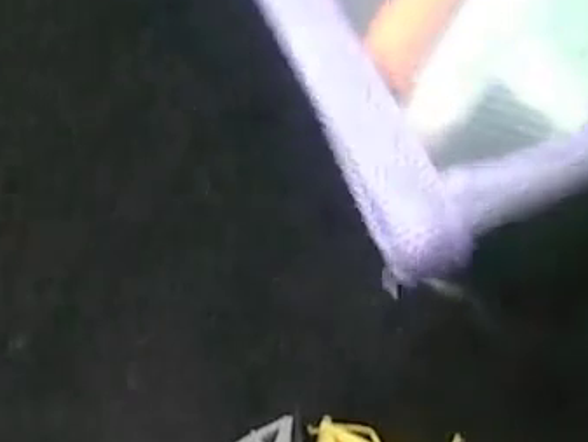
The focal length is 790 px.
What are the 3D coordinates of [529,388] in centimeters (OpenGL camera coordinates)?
(4.4, -3.1, -14.3)

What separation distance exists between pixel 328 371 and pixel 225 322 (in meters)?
0.022

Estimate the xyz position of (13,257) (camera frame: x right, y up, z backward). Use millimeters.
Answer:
(-54, -7, -158)

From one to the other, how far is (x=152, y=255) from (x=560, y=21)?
0.092 metres

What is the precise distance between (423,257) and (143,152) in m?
0.060

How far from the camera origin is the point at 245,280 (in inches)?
6.01

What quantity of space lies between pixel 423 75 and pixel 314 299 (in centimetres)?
4.9

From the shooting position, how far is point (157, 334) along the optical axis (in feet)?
0.499

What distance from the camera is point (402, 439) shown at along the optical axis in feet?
0.472

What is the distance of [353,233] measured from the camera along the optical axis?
0.500 feet

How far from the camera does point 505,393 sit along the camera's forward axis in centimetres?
14.4

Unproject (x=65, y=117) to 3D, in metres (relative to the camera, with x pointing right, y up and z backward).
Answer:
(-0.045, 0.020, -0.163)

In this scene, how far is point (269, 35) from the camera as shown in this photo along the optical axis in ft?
0.535

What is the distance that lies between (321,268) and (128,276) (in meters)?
0.038

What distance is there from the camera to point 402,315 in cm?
14.8

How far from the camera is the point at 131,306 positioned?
15.4cm

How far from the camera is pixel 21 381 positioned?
6.02 inches

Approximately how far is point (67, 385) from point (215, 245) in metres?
0.038
